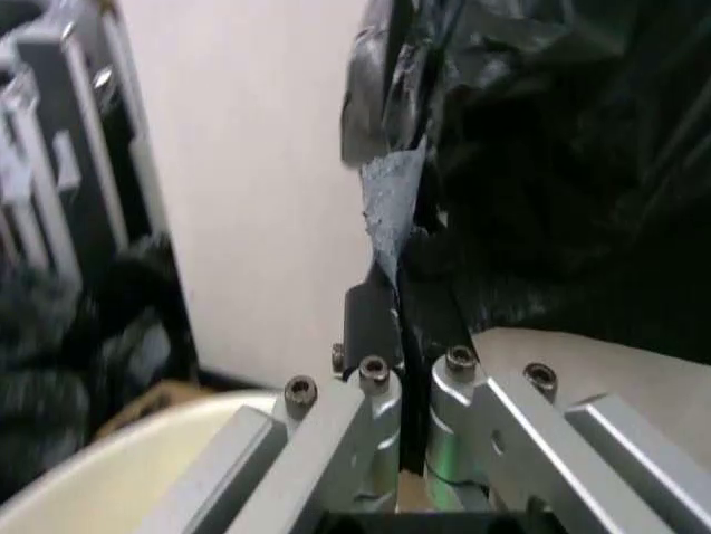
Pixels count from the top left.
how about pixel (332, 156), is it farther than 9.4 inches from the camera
Yes.
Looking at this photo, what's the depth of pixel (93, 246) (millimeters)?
Close to 914 millimeters.
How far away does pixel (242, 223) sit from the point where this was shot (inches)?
Close to 26.4 inches.
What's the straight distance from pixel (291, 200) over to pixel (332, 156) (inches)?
Around 4.0 inches.
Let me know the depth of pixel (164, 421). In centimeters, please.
It's about 27.1 centimeters away.
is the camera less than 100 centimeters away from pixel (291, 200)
Yes.
